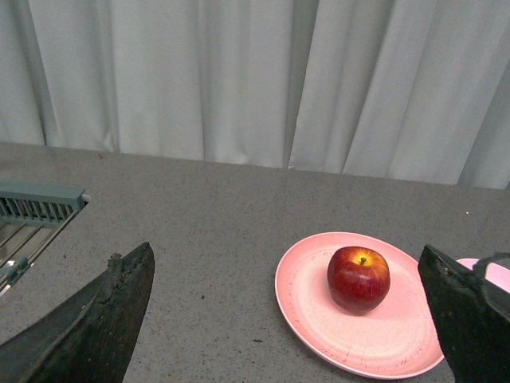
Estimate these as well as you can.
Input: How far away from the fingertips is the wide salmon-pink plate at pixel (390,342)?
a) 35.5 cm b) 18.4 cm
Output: a) 35.5 cm
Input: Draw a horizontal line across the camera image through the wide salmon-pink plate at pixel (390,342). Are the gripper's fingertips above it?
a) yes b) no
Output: a) yes
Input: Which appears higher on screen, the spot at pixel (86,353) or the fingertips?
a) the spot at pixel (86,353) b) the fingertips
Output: b) the fingertips
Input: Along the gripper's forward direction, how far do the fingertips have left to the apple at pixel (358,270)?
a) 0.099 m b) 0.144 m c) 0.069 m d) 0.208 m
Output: d) 0.208 m
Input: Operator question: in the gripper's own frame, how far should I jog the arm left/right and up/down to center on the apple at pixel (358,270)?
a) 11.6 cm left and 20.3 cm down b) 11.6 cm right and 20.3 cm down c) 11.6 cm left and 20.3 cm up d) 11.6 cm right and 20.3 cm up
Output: b) 11.6 cm right and 20.3 cm down
